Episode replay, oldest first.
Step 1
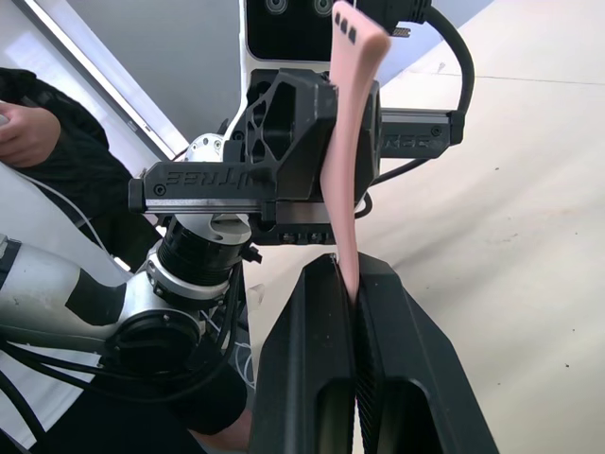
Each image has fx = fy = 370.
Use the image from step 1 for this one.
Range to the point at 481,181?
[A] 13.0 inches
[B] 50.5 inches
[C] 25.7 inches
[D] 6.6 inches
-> [A] 13.0 inches
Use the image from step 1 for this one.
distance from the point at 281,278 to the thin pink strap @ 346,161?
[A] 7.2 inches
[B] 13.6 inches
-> [B] 13.6 inches
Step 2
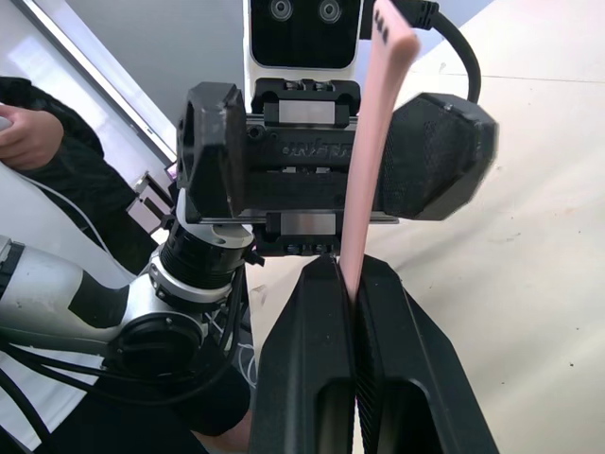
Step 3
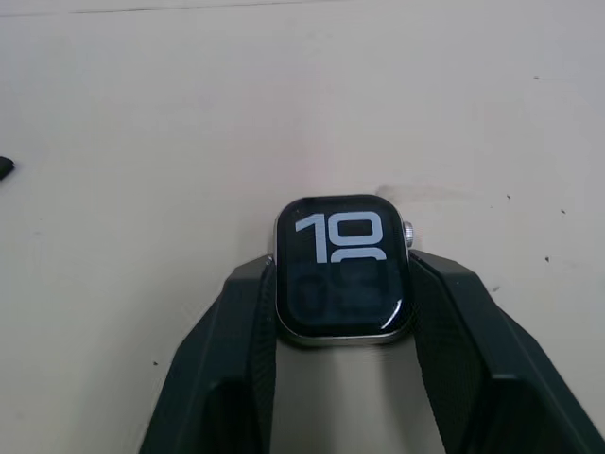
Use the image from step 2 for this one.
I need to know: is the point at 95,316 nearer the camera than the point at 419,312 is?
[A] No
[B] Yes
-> [A] No
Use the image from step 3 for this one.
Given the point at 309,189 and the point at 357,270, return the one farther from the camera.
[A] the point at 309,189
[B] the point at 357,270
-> [A] the point at 309,189
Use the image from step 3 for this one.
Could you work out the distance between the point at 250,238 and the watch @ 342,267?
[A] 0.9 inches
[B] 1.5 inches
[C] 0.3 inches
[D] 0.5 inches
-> [B] 1.5 inches
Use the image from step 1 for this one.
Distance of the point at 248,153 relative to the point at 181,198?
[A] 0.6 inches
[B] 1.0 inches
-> [B] 1.0 inches
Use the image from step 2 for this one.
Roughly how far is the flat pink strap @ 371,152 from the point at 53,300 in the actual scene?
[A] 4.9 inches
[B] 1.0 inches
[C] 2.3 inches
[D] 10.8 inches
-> [D] 10.8 inches
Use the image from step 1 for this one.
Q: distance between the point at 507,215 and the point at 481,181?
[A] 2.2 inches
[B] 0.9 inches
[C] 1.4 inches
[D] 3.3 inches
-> [A] 2.2 inches
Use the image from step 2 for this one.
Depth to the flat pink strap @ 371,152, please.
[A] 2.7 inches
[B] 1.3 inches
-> [A] 2.7 inches
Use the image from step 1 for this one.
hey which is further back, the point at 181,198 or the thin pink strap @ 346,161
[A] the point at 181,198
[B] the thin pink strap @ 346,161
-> [A] the point at 181,198
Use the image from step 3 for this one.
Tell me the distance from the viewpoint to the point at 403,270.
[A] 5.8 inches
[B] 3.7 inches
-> [B] 3.7 inches
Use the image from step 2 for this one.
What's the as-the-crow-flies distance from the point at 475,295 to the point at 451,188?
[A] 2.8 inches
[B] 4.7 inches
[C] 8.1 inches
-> [C] 8.1 inches
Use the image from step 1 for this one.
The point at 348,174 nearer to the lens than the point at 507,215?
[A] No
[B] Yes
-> [B] Yes
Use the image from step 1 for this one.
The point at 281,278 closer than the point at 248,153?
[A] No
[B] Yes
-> [A] No
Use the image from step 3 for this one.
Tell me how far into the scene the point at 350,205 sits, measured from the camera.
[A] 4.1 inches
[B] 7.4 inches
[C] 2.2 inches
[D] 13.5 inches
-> [A] 4.1 inches
